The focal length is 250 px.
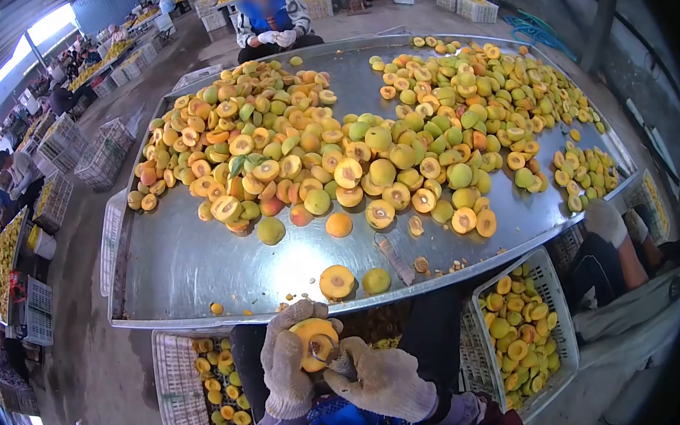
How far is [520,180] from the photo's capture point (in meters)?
0.598

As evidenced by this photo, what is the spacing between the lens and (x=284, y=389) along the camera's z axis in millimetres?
221

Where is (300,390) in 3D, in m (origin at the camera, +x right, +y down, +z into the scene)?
(-0.039, 0.204, 0.231)

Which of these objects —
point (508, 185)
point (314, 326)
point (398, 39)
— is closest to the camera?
point (314, 326)

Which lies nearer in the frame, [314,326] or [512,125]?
[314,326]

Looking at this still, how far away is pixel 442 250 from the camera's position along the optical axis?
56.6 centimetres

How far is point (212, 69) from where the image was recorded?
137.2 centimetres

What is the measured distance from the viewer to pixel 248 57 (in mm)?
1132

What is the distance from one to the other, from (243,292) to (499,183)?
771 millimetres

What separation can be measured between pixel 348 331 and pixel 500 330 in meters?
0.516

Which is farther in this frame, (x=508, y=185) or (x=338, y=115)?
(x=338, y=115)

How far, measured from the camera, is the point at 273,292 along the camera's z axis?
548mm

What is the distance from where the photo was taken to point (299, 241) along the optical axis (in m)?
0.603

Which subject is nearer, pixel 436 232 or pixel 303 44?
pixel 436 232

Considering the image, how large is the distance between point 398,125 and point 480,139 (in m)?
0.273

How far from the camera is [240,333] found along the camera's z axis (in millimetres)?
444

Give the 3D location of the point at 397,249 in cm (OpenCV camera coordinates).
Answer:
(13.5, 8.6, 57.4)

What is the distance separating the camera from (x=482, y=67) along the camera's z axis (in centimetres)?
74.7

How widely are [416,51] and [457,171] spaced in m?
0.812

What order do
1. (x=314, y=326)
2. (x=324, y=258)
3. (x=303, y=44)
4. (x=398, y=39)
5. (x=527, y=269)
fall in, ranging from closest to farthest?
(x=314, y=326)
(x=324, y=258)
(x=527, y=269)
(x=398, y=39)
(x=303, y=44)

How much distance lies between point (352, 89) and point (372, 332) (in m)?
0.884

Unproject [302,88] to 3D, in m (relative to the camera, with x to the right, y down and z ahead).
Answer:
(-0.127, -0.447, 0.818)

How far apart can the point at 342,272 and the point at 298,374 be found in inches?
11.62
